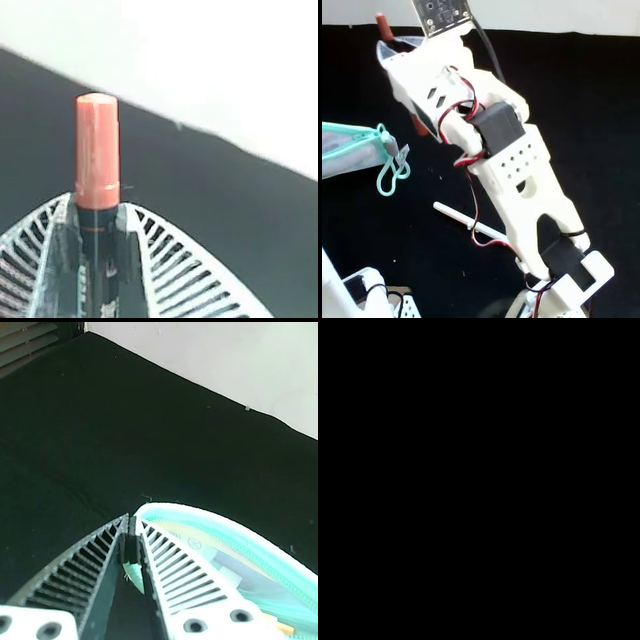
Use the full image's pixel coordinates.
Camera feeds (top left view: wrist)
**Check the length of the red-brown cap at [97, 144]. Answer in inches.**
about 1.2 in

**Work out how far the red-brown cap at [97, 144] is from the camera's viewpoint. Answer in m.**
about 0.126 m

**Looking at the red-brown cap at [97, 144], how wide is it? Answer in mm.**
about 11 mm

